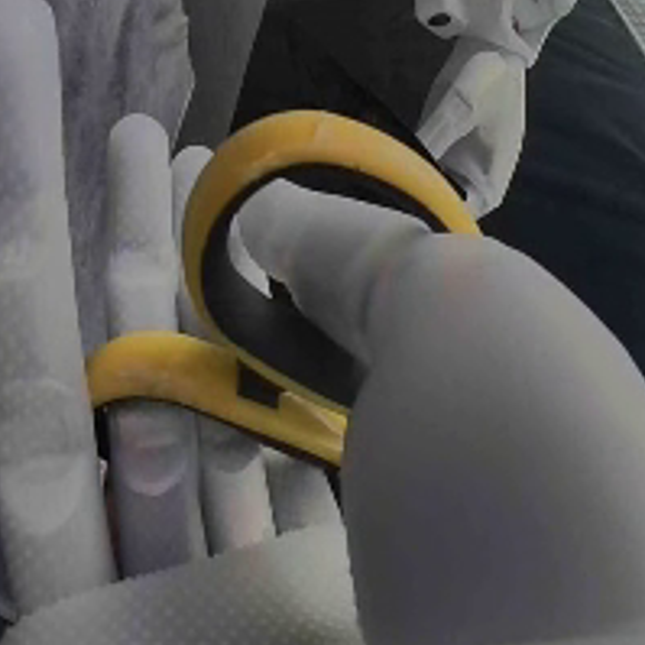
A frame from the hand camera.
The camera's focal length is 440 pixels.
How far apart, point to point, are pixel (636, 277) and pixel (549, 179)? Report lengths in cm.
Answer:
roughly 32.5 centimetres
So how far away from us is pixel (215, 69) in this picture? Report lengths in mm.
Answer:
That's 406 millimetres.
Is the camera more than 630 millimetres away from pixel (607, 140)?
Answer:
yes
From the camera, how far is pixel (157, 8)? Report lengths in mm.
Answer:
The depth is 236 millimetres.
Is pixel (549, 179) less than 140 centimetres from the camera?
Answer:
yes
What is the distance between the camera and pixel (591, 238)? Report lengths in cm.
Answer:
It's 101.7 centimetres away.
